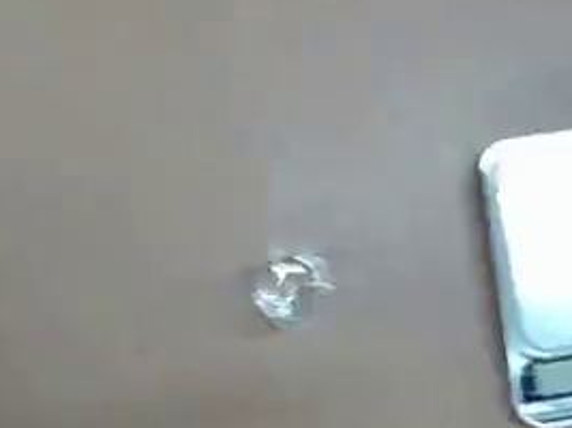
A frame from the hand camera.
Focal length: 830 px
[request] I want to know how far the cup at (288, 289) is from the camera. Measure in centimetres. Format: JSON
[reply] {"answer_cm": 59.3}
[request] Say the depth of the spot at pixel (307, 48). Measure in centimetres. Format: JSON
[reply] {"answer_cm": 60.3}
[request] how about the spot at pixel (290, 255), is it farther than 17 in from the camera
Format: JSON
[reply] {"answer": true}
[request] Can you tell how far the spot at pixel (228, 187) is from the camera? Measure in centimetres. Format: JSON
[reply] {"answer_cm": 59.9}
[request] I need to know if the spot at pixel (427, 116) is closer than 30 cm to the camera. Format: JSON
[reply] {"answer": false}
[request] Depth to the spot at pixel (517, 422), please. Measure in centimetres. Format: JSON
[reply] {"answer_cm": 58.4}
